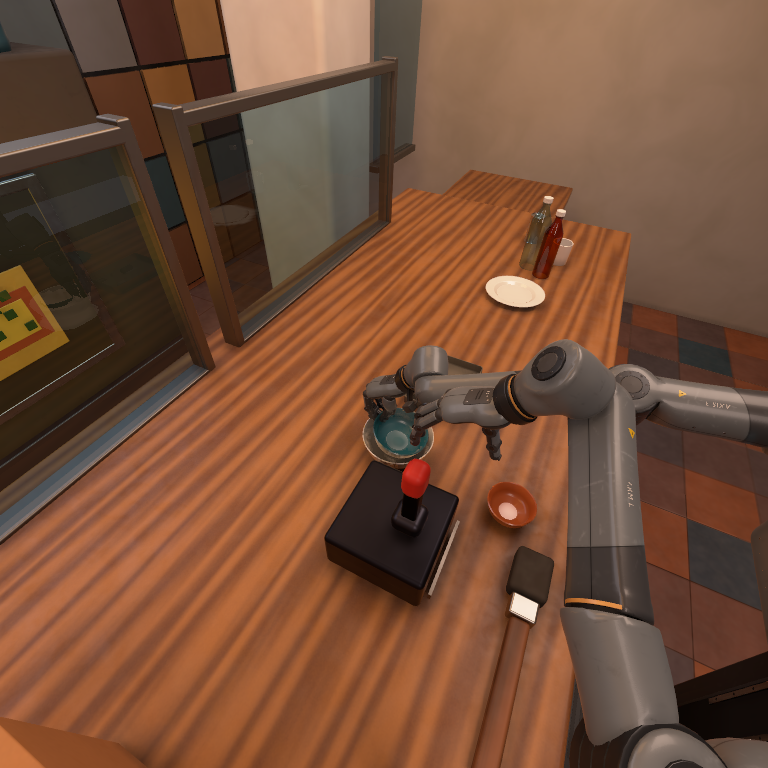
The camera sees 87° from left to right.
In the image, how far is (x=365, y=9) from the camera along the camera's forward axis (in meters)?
1.861

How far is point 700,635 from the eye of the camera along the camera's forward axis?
62.32 inches

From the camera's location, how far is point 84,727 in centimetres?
61.8

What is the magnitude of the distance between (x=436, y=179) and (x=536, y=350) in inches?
102.53

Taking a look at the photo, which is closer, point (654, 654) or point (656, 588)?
point (654, 654)

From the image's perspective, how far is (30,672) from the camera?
0.664 m

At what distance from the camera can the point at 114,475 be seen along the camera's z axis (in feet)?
3.052

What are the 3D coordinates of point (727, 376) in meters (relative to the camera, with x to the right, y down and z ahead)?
(2.271, -0.050, 2.682)

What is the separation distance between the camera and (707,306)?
10.022 feet

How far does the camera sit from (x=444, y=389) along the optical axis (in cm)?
76.4

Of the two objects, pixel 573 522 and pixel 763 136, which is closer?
pixel 573 522

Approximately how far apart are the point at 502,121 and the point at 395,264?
2019 millimetres

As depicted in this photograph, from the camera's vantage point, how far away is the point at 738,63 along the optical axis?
7.371 feet

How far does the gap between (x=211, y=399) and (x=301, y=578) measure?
0.560 meters

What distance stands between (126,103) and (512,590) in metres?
3.144

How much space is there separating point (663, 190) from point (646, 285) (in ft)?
2.287

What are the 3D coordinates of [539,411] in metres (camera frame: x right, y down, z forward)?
(0.181, 0.032, 0.473)

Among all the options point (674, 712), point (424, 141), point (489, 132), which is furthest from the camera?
point (424, 141)

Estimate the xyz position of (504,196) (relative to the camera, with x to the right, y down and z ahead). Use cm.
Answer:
(76.7, -119.3, 258.1)

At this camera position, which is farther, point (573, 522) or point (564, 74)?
point (564, 74)

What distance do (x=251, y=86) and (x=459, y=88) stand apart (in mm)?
1672

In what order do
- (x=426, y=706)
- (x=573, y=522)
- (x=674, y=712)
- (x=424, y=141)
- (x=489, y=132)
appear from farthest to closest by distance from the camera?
(x=424, y=141), (x=489, y=132), (x=426, y=706), (x=573, y=522), (x=674, y=712)

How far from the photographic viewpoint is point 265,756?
0.601 metres
